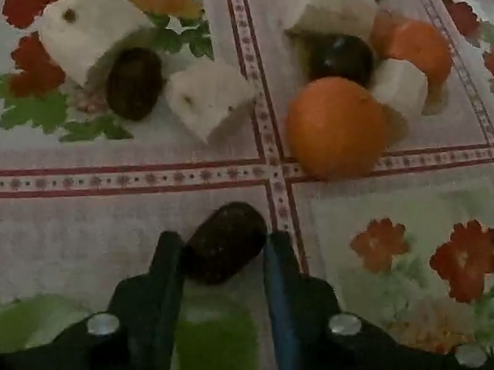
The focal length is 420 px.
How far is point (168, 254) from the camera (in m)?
0.108
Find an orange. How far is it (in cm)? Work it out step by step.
Position in the image: (336, 128)
Edges: (330, 77), (342, 179)
Size in pixels = √((342 - 330)² + (179 - 77)²) = 103 px
Real size ≈ 3.4 cm
Depth = focal length · real size / size in pixels = 420 · 3.4 / 103 = 13.9 cm
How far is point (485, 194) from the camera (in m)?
0.164
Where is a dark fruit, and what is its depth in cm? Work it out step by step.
Position in the image: (229, 239)
Edges: (203, 222), (244, 267)
Size in pixels = √((244 - 203)² + (267 - 222)²) = 61 px
Real size ≈ 1.8 cm
Depth = focal length · real size / size in pixels = 420 · 1.8 / 61 = 12.4 cm
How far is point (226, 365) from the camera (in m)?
0.114
